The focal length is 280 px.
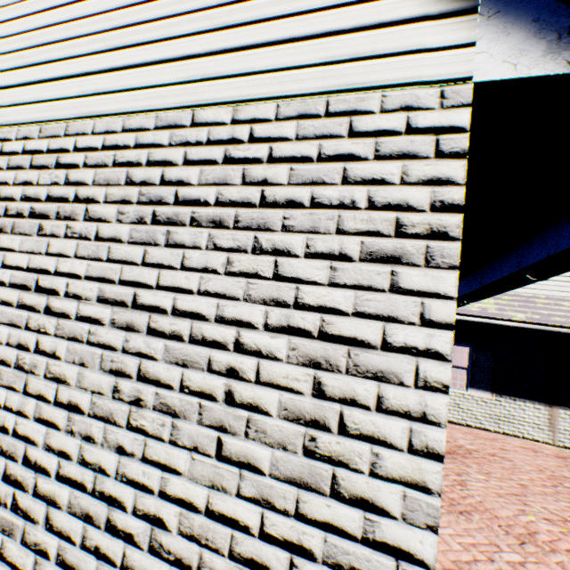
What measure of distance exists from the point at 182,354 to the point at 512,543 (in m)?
5.21

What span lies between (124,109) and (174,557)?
2432mm

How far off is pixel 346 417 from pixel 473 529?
4.65 m

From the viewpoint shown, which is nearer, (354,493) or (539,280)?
(354,493)

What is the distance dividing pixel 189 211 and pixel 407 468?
4.96 ft

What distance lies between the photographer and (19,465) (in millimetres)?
1572

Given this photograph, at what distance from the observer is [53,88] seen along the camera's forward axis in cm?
206

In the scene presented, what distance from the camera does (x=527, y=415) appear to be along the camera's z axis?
29.1 feet

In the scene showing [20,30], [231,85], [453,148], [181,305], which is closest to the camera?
[453,148]

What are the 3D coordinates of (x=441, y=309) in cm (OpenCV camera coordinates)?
(60, 9, 110)

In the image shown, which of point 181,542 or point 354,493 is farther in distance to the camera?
point 181,542

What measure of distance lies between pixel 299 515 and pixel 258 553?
24 cm

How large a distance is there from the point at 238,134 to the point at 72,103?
138cm

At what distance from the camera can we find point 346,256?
124 cm

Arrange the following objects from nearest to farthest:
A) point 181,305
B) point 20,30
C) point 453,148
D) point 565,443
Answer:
point 453,148 < point 181,305 < point 20,30 < point 565,443

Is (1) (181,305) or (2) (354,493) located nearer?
(2) (354,493)

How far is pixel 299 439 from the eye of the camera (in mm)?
1168

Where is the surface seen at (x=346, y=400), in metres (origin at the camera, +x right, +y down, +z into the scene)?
(0.24, 0.46, 1.14)

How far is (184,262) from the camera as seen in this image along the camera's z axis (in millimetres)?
1479

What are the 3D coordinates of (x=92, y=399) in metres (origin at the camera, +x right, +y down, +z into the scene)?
(-1.02, 0.60, 1.50)

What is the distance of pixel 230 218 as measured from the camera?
4.74ft

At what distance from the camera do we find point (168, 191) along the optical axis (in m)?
1.59

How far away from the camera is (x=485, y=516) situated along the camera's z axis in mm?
4305
